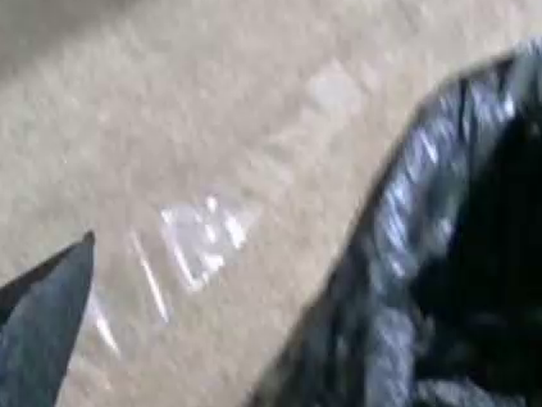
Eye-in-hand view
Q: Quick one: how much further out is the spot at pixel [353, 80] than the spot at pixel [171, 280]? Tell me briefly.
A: Approximately 7.8 inches.
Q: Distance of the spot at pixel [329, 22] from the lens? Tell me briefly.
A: Around 26.4 inches.
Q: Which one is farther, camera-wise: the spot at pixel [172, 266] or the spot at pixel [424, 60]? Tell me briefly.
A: The spot at pixel [424, 60], I'd say.
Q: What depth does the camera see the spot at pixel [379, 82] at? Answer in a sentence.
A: It's 26.1 inches away.
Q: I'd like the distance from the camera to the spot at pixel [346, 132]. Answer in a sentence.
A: It's about 23.8 inches away.
